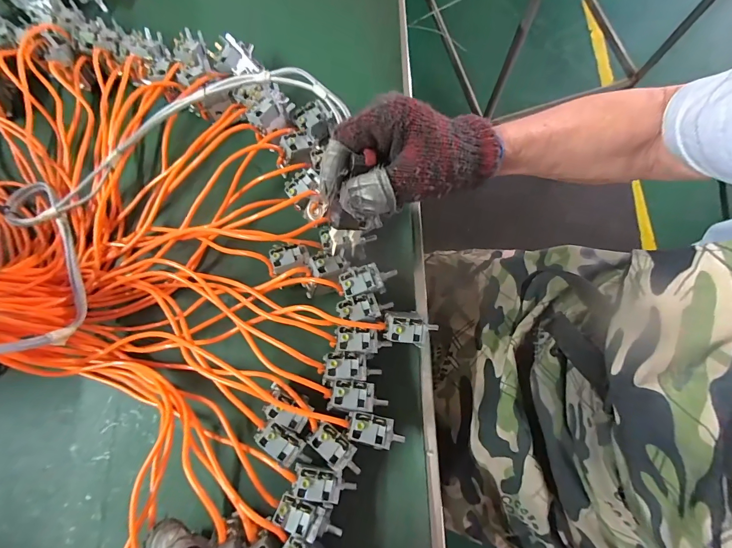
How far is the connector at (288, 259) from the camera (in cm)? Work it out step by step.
Edge pixels: (268, 257), (308, 257)
True span: about 4.0 cm
Span in the image = 308 - 268 = 40 px
Focal length: about 350 px
Distance from the camera = focal length * true span / span in the image = 350 * 4.0 / 40 = 35.0 cm
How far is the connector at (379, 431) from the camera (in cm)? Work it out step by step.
Edge pixels: (349, 425), (405, 439)
True span: about 5.0 cm
Span in the image = sqrt((405 - 349)^2 + (439 - 425)^2) = 58 px
Distance from the camera = focal length * true span / span in the image = 350 * 5.0 / 58 = 30.2 cm
